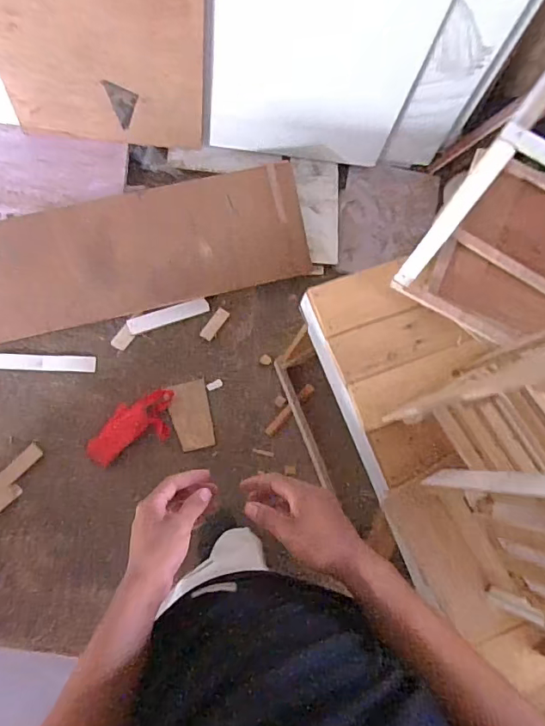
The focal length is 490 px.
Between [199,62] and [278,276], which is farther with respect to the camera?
[278,276]

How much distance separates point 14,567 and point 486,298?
1.324 m

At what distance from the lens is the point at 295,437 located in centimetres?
142.2

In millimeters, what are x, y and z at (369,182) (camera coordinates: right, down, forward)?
(297, -558, 1595)

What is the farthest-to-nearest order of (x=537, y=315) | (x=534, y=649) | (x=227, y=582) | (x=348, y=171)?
(x=348, y=171) → (x=537, y=315) → (x=534, y=649) → (x=227, y=582)

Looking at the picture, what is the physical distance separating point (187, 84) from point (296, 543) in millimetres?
1226

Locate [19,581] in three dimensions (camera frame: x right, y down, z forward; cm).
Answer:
(-68.8, 59.5, 125.9)

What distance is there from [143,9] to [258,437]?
1101mm

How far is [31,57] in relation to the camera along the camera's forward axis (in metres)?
1.261

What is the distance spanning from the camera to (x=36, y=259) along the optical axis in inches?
53.94

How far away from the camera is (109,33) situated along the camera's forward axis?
47.86 inches

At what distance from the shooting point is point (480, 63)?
1.306 m

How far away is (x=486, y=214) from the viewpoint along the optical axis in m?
1.036

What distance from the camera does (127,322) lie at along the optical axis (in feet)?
4.716

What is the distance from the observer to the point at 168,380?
1.439 metres

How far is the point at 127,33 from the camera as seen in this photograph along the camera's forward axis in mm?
1213

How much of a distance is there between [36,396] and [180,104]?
0.907m

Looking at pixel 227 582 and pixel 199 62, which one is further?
pixel 199 62

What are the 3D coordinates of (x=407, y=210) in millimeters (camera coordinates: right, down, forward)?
(416, -474, 1605)

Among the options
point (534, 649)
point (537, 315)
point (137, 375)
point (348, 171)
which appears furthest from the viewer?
point (348, 171)

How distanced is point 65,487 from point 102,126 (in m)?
1.048

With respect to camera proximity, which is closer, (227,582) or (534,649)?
(227,582)

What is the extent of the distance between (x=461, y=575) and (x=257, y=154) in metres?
1.319
